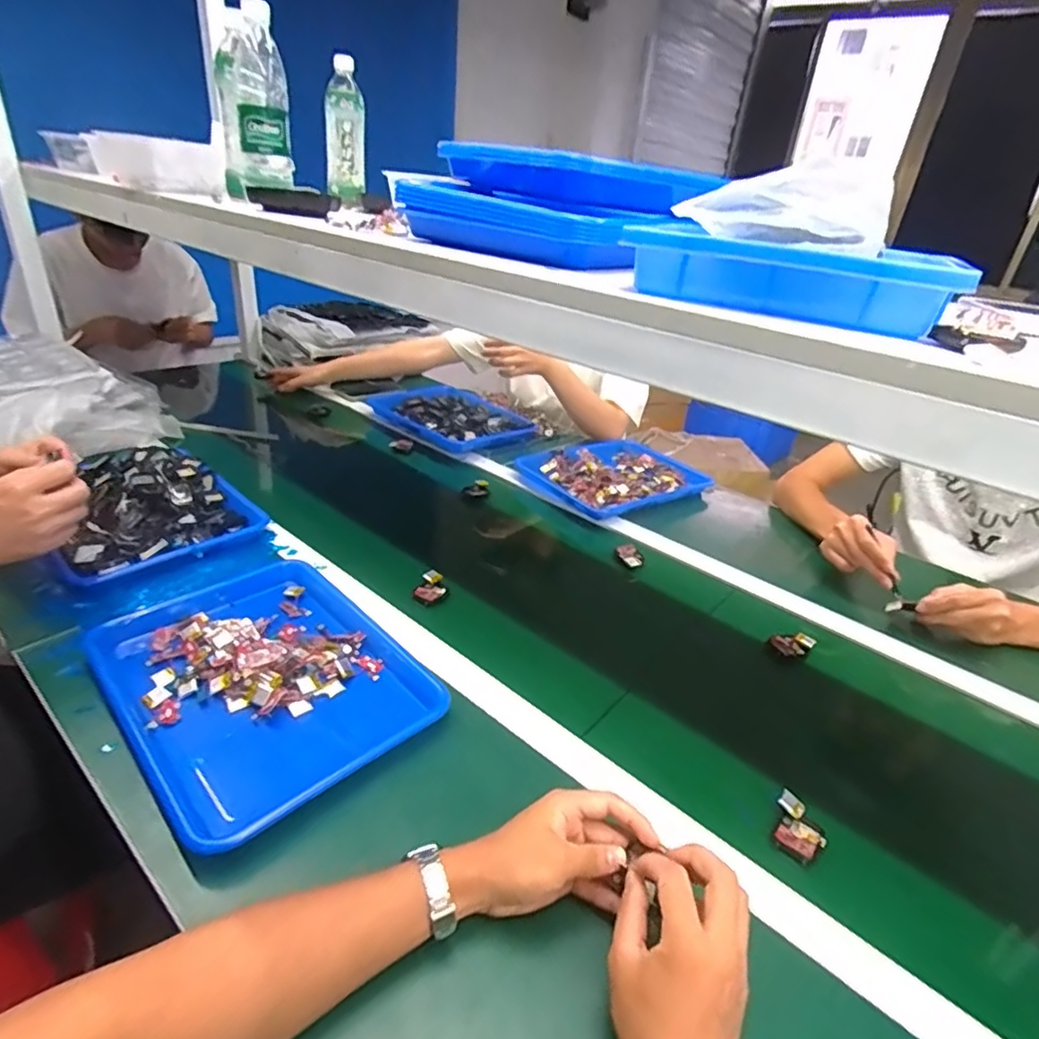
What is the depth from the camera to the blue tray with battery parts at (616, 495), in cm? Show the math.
Opposite edges: (512, 463), (713, 484)
Real size parallel to the image plane ≈ 38.9 cm
Size in the image = √((713 − 512)² + (484 − 463)²) = 202 px
Focal length ≈ 600 px
Distance = focal length × real size / size in the image = 600 × 38.9 / 202 = 115.5 cm
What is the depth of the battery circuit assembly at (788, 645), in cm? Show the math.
Opposite edges: (766, 644), (816, 641)
Real size parallel to the image plane ≈ 6.2 cm
Size in the image = √((816 − 766)² + (644 − 641)²) = 50 px
Distance = focal length × real size / size in the image = 600 × 6.2 / 50 = 74.4 cm
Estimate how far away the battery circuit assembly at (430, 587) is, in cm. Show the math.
Opposite edges: (440, 573), (421, 604)
Real size parallel to the image plane ≈ 4.8 cm
Size in the image = √((440 − 421)² + (604 − 573)²) = 36 px
Distance = focal length × real size / size in the image = 600 × 4.8 / 36 = 80.0 cm
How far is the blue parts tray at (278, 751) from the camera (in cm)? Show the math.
Opposite edges: (167, 822), (439, 681)
Real size parallel to the image plane ≈ 32.0 cm
Size in the image = √((439 − 167)² + (822 − 681)²) = 306 px
Distance = focal length × real size / size in the image = 600 × 32.0 / 306 = 62.7 cm
